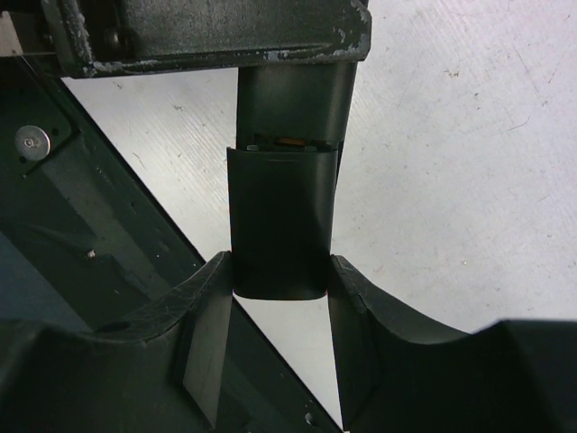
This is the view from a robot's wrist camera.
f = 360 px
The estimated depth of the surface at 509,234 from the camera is 12.4 inches.
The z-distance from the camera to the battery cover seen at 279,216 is 5.1 inches.
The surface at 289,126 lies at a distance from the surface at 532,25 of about 10.7 inches.
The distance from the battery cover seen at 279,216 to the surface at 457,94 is 9.3 inches.
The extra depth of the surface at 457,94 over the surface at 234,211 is 6.2 inches.
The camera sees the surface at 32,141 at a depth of 11.8 inches.
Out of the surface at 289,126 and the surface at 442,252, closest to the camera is the surface at 289,126.
